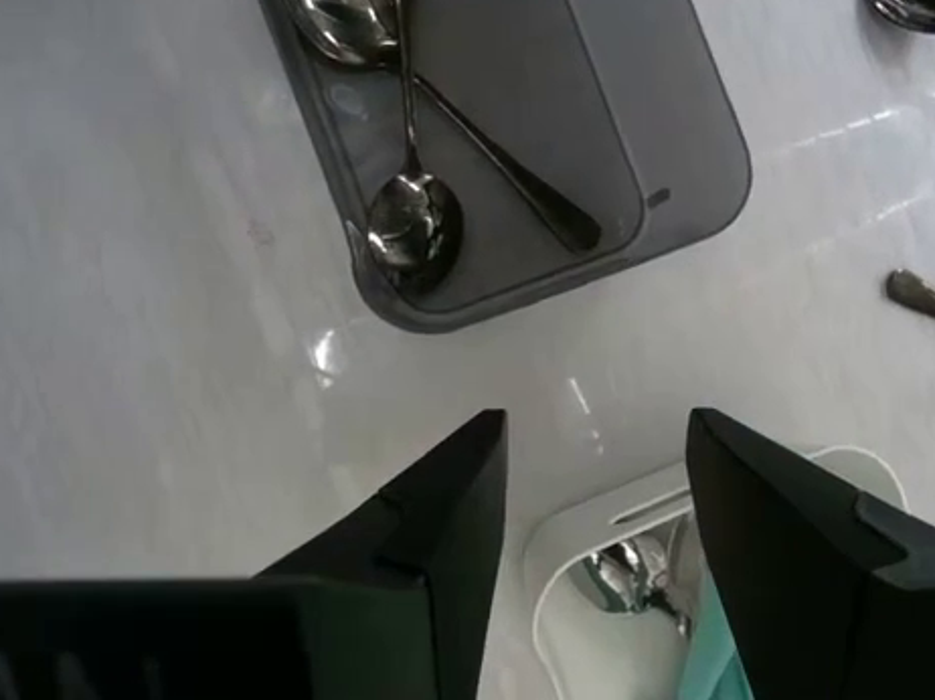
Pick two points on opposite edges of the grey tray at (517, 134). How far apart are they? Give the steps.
True span ~ 18.9 cm
Edges: (319, 162), (702, 29)
Apparent span = sqrt((702 - 319)**2 + (162 - 29)**2) = 405 px
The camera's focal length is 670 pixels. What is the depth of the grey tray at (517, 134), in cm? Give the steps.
Distance from the camera = focal length * true span / apparent span = 670 * 18.9 / 405 = 31.3 cm
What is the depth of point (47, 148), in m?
0.263
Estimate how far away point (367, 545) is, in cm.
6.2
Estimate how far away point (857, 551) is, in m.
0.065
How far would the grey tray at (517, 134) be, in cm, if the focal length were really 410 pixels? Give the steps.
Distance from the camera = focal length * true span / apparent span = 410 * 18.9 / 405 = 19.1 cm
